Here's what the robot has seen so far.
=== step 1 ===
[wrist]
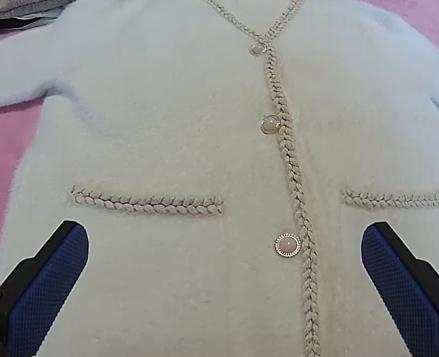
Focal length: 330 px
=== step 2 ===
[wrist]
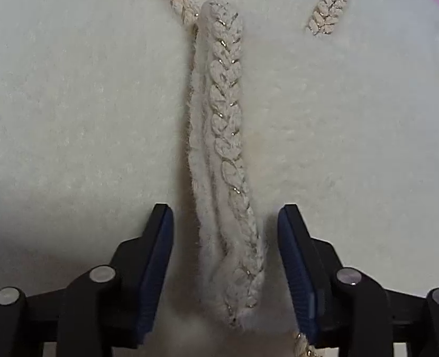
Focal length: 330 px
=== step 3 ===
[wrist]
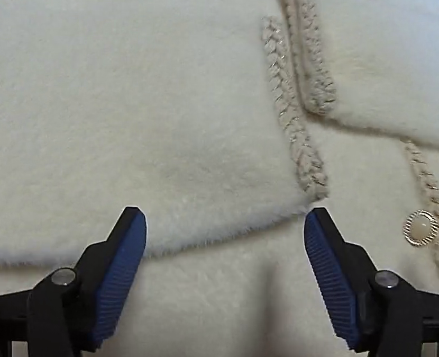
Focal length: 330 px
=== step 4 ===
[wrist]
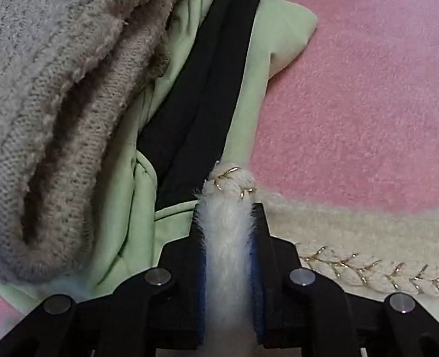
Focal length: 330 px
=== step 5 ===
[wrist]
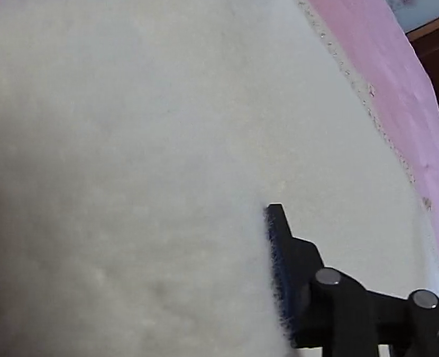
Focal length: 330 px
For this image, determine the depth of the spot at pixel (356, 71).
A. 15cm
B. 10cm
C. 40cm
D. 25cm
C.
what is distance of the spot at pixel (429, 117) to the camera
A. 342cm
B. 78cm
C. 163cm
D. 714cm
B.
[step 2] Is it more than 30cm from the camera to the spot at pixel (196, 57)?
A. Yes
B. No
B.
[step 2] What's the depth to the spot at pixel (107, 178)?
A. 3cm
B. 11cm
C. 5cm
B.
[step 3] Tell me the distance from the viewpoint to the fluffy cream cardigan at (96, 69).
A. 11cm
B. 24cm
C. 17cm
C.
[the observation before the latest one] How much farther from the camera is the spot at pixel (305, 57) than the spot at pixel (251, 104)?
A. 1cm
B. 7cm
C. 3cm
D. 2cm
C.
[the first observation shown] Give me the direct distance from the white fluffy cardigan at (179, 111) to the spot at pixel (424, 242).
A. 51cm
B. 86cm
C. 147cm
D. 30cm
D.
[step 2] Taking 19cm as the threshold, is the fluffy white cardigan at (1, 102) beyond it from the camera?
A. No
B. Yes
A.
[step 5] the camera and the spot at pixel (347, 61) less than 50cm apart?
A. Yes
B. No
A.
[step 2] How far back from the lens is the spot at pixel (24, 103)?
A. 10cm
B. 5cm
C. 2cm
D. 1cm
A.
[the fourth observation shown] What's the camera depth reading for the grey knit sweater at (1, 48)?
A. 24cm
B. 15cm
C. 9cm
C.
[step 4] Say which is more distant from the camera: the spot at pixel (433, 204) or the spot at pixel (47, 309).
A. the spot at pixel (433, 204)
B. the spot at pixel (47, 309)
A.
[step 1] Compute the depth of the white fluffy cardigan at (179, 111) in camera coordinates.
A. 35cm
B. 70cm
A.
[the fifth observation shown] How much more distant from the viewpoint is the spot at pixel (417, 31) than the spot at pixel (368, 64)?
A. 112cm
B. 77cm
A.
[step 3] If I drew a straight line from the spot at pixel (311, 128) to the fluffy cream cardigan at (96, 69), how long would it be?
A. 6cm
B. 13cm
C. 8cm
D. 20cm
B.
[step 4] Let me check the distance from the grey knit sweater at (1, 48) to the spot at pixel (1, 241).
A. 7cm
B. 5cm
A.
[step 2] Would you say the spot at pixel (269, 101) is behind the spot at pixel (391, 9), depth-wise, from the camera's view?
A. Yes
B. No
B.
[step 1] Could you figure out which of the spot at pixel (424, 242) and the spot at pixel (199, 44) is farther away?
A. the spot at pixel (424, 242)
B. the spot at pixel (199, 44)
B.
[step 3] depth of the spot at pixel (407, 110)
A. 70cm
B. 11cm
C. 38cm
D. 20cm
D.
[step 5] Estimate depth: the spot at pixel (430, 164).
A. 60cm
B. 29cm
A.
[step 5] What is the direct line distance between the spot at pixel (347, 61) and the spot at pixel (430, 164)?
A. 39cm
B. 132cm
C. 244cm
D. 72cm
A.
